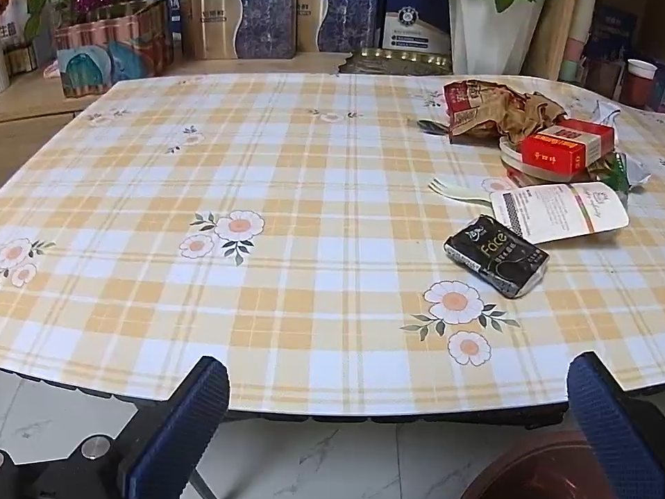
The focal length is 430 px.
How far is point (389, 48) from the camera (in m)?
0.903
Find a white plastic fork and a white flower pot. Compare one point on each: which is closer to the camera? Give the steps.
White plastic fork: pixel (453, 192), depth ≈ 38.7 cm
White flower pot: pixel (492, 41), depth ≈ 67.6 cm
Comparison: 38.7 < 67.6
Closer: white plastic fork
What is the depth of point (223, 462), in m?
0.604
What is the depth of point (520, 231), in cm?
33.4
